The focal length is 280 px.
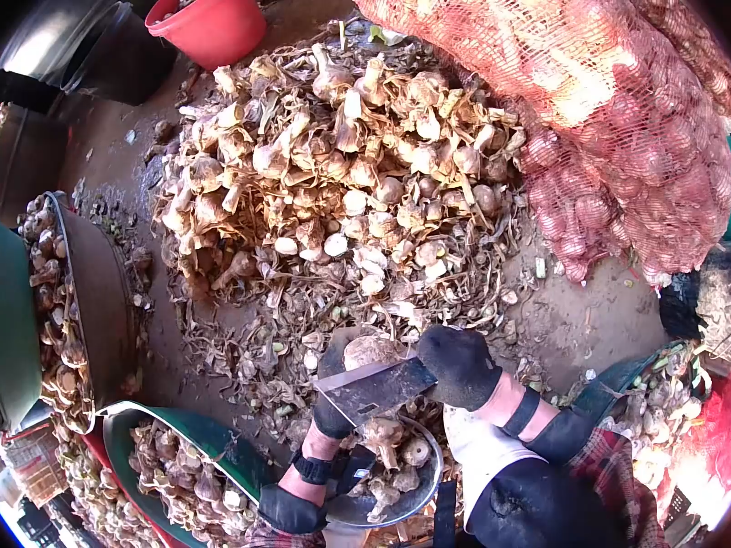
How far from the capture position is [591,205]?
337 mm

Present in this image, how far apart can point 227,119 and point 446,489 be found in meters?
0.626

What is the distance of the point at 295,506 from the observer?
0.233 m

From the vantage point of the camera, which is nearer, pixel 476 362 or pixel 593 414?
pixel 476 362

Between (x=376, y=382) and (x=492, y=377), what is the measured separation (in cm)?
13.7

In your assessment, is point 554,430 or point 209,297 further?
point 209,297

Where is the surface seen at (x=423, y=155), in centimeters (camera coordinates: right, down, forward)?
(8.7, -17.9, 39.1)

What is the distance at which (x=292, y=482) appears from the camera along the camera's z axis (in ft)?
0.831

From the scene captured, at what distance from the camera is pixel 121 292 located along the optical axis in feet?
1.496

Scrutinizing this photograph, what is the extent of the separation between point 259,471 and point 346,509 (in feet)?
0.661

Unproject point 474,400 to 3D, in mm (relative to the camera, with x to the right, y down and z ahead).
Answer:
(118, 135, 264)

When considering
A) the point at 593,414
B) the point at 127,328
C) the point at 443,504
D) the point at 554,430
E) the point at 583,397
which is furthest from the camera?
the point at 127,328

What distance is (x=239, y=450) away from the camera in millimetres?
458

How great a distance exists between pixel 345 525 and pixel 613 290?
76.2cm

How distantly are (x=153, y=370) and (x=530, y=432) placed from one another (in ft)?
2.608

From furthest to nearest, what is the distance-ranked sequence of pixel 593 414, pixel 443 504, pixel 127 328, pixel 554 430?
pixel 127 328 > pixel 593 414 > pixel 443 504 > pixel 554 430

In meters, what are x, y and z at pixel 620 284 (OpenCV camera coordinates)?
(0.585, 0.018, 0.442)

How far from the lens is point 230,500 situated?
37.3 centimetres

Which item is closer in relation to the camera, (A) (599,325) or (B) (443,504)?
(B) (443,504)

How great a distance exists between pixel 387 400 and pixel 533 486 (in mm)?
160

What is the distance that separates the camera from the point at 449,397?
0.860 feet

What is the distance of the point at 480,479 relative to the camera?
8.91 inches

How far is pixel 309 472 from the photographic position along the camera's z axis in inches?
9.83
